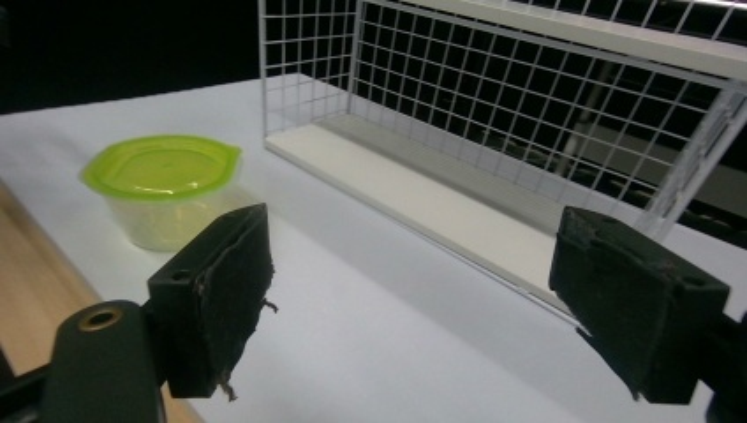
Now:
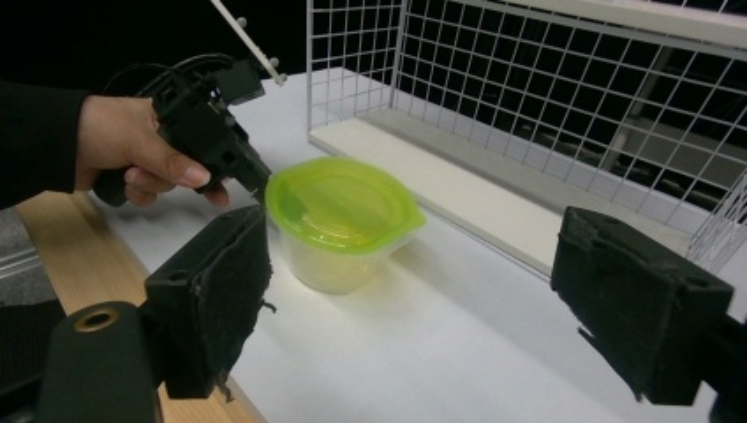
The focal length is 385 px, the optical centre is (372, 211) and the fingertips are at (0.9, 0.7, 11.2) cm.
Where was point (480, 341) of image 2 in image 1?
[431, 338]
